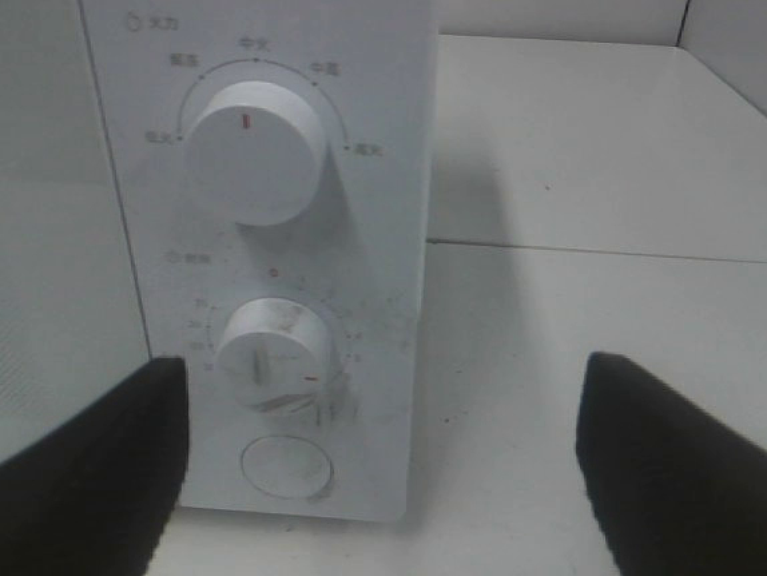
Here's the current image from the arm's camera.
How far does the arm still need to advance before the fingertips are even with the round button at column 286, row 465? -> 4.3 inches
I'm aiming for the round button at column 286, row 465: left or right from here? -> Left
